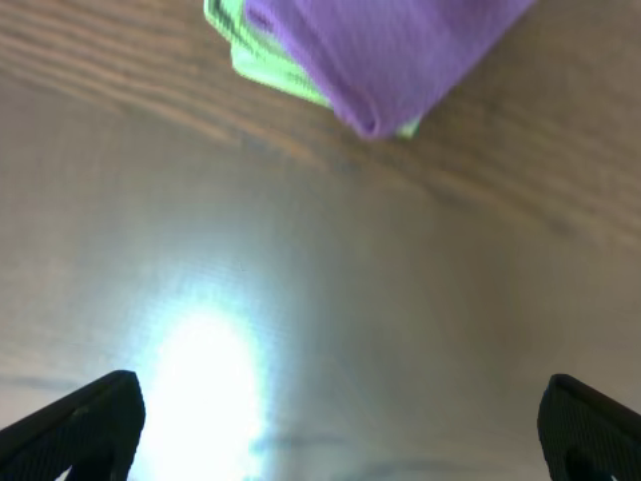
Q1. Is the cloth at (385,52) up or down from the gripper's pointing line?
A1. up

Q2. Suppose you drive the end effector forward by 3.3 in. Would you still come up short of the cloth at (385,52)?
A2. yes

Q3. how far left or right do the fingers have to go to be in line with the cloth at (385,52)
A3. right: 26 mm

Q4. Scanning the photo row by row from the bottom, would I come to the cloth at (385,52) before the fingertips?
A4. no

